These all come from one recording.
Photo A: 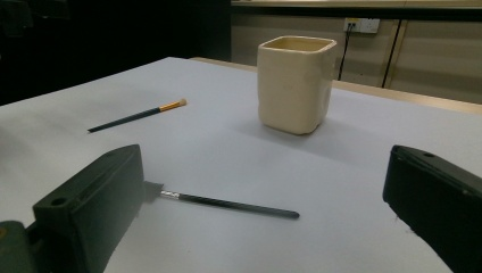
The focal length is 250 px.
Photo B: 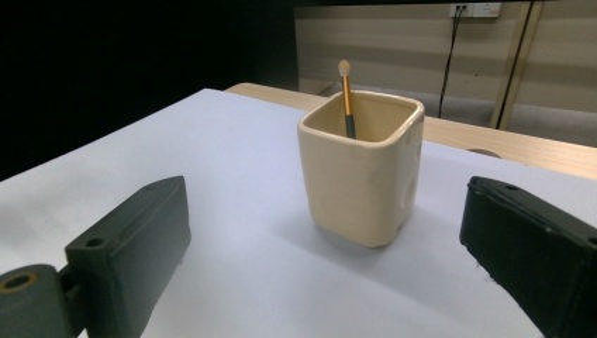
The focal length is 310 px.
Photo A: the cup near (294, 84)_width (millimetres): 100
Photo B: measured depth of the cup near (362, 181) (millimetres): 221
